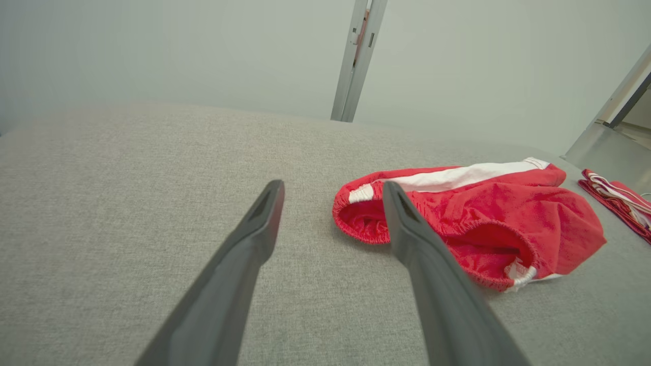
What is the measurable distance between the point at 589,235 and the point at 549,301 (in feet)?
0.248

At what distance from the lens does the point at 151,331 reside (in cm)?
15.1

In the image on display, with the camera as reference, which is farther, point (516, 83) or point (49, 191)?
point (516, 83)

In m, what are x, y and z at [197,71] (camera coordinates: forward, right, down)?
(0.651, -0.338, -0.275)

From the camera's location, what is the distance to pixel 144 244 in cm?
19.2

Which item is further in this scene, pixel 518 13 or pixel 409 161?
pixel 518 13

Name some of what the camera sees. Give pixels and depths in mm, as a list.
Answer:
- shorts (473, 214): 249 mm

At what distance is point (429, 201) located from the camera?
10.13 inches

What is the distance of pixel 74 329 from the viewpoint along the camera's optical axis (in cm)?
14.2

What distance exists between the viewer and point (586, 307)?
0.750ft

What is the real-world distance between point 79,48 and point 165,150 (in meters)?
0.585

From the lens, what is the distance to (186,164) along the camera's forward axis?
0.273 m

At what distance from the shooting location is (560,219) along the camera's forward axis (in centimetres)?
23.9

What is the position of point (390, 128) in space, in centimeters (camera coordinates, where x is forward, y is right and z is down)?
(48.4, 12.6, -9.0)

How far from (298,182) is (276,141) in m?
0.094

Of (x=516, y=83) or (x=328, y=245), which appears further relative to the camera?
(x=516, y=83)

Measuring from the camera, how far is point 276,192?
3.75 inches

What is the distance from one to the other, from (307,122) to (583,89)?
3.466 feet
